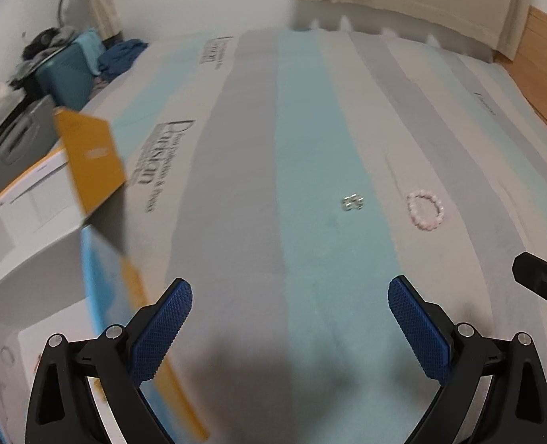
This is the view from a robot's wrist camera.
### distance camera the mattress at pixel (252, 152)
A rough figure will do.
about 41 cm

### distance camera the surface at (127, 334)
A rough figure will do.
about 7 cm

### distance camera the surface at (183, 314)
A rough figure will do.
about 10 cm

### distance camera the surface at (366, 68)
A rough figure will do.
about 64 cm

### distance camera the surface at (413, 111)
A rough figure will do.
about 50 cm

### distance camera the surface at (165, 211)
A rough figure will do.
about 34 cm

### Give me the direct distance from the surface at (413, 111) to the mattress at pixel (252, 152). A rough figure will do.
about 44 cm

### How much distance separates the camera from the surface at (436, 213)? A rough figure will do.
about 32 cm

